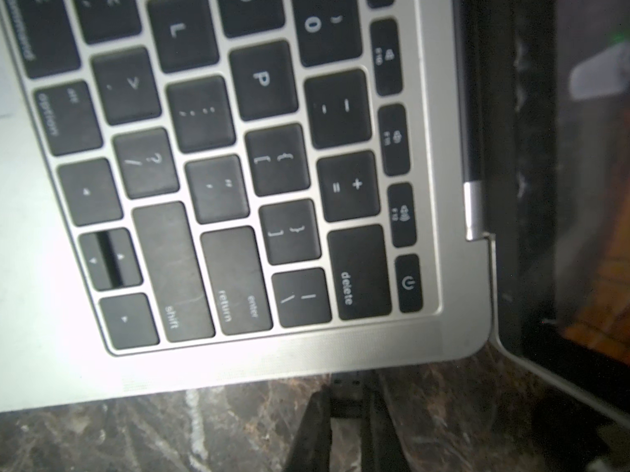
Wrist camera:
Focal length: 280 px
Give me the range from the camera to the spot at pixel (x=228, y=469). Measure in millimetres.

110 mm

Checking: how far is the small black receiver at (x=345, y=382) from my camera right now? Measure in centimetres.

9 cm

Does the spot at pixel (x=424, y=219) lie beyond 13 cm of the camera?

No

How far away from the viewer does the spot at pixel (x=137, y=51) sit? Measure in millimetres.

72 mm

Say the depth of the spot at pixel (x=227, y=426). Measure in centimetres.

11 cm

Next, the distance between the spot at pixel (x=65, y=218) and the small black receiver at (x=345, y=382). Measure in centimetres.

9 cm

